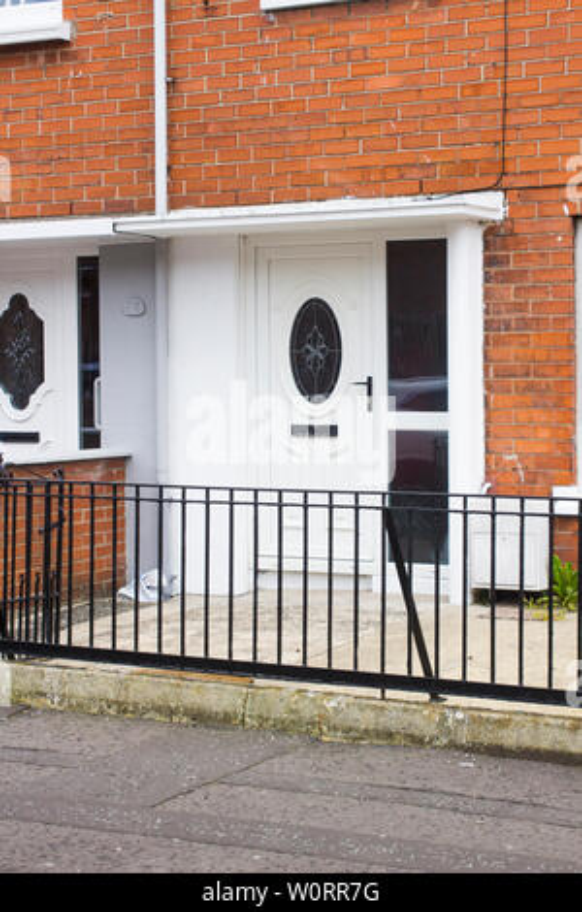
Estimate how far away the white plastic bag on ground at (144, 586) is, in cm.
989.1
